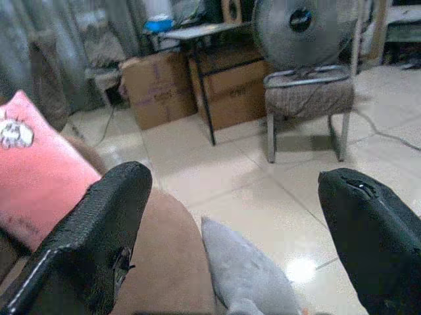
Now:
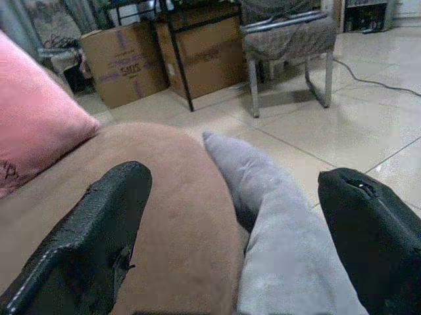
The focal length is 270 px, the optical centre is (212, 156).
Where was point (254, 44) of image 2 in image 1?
[272, 101]
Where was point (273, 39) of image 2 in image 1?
[291, 97]
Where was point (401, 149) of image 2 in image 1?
hidden
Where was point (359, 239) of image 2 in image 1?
on the gripper
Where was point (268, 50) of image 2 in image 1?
[285, 108]
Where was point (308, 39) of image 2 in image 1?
[325, 100]
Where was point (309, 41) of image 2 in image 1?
[326, 102]
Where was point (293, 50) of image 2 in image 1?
[310, 109]
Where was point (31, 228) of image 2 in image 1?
out of view
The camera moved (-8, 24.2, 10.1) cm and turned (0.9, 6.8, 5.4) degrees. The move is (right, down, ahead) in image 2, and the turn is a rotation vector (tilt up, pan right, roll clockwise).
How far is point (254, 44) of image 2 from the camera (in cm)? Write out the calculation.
Match in image 1: (272, 101)
Lens distortion: small
Corrected for the turn = (272, 101) rotated by (-0.9, -6.8, -5.4) degrees = (234, 103)
Parallax in y = 103 - 44 = 59 px
Pixels from centre = 103 - 156 = -53 px
Depth = (focal length * move down - pixels from centre * move ahead) / parallax = (270 * 24.2 - (-53) * 10.1) / 59 = (6534 - (-535.3)) / 59 = 7069.3 / 59 = 119.8 cm
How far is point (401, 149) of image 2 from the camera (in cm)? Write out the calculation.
Match in image 1: hidden, so can't triangulate
Estimated depth ≈ 98.8 cm
